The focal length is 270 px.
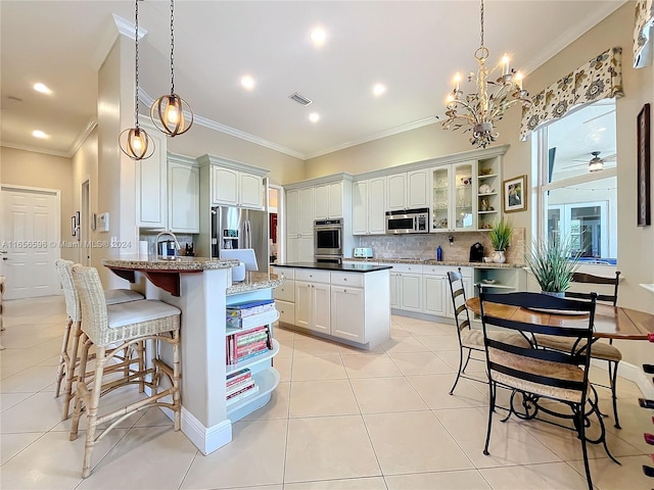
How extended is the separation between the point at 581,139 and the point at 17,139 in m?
8.91

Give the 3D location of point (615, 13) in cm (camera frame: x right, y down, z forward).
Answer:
(251, -201, 234)

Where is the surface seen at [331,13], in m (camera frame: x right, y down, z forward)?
(0.04, -2.11, 2.46)

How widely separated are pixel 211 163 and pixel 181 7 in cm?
203

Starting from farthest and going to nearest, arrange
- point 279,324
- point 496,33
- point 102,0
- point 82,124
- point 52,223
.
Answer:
point 52,223, point 82,124, point 279,324, point 496,33, point 102,0

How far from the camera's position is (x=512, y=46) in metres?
2.95

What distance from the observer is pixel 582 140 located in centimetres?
281

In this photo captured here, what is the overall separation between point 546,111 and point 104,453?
474 cm

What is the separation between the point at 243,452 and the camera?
1.51m

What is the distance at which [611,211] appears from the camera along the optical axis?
248 centimetres

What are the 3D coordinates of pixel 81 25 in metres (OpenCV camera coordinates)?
(-2.33, -2.09, 2.56)

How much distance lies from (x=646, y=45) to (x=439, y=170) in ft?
8.07

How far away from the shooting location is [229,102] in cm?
404

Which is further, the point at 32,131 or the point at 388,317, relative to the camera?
the point at 32,131

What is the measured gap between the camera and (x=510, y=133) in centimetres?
362

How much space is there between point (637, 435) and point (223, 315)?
8.56 feet

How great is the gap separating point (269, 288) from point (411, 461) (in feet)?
4.32

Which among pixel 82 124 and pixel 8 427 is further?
pixel 82 124

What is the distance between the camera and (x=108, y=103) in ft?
9.14

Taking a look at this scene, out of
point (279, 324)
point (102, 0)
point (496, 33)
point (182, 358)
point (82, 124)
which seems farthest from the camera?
point (82, 124)

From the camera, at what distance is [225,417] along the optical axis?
159 centimetres

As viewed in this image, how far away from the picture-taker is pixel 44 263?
225 inches

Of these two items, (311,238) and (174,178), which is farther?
(311,238)
